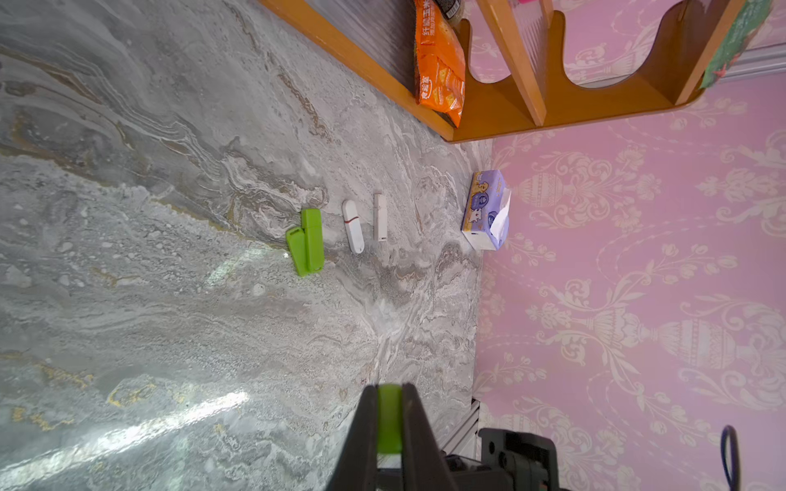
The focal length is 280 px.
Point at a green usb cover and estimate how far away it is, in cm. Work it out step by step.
Location: (309, 215)
Edge pixels: (310, 209), (315, 271)
Apparent size = √((315 − 310)² + (271 − 209)²) = 62 px
Actual size ≈ 5.7 cm
Depth = focal length × actual size ÷ apparent size = 280 × 5.7 ÷ 62 = 25.7 cm
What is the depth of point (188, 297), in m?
0.194
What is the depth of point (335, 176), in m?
0.295
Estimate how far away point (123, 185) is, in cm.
16.5
